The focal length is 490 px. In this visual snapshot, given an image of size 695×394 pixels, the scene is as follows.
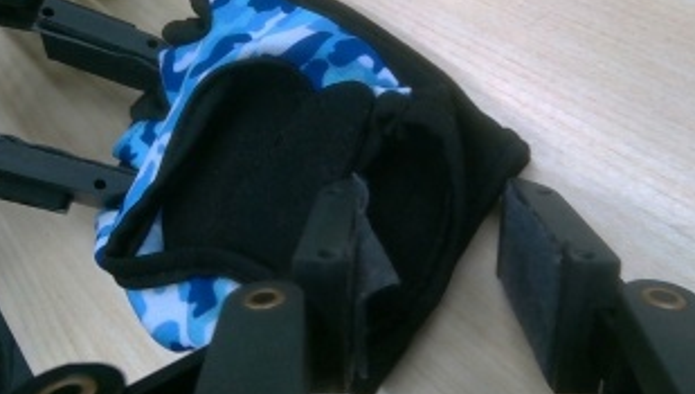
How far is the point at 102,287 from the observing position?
6.45 inches

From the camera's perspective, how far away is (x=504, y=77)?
123mm

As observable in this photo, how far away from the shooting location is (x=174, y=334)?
0.099 meters

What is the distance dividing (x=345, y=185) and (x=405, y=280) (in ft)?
0.071

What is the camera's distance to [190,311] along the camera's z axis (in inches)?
3.88

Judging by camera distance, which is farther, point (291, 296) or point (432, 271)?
point (432, 271)

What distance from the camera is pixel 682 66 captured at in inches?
4.14

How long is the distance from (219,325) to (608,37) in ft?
0.362

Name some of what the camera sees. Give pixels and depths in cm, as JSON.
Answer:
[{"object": "black cuff", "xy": [441, 174], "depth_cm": 9.3}]

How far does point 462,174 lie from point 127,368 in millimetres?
117

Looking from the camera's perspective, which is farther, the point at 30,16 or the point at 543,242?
the point at 30,16

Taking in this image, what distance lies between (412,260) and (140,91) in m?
0.136

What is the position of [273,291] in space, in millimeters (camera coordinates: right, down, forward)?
(-10, 13, 69)

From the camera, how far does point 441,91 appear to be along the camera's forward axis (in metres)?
0.095

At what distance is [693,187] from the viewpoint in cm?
9.8

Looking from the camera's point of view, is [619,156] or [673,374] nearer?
[673,374]

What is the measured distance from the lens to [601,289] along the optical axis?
6.7 centimetres

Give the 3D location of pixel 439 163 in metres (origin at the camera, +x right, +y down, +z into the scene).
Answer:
(0.018, -0.006, 0.093)
